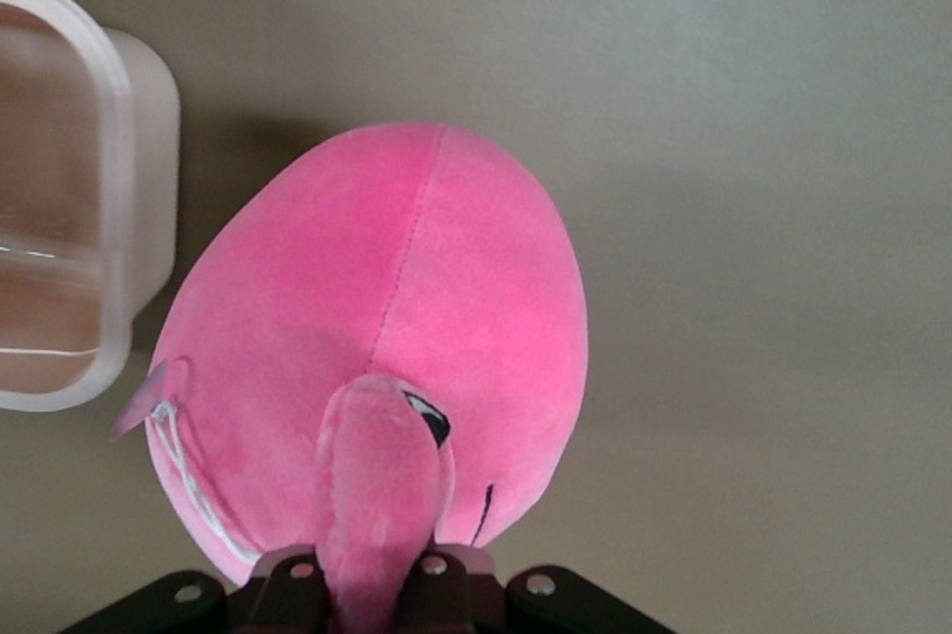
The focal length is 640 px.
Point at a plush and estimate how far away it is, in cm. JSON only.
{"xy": [360, 394], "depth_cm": 14.3}
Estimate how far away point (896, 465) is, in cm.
52.3
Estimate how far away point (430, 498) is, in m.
0.12
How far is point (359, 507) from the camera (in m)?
0.12
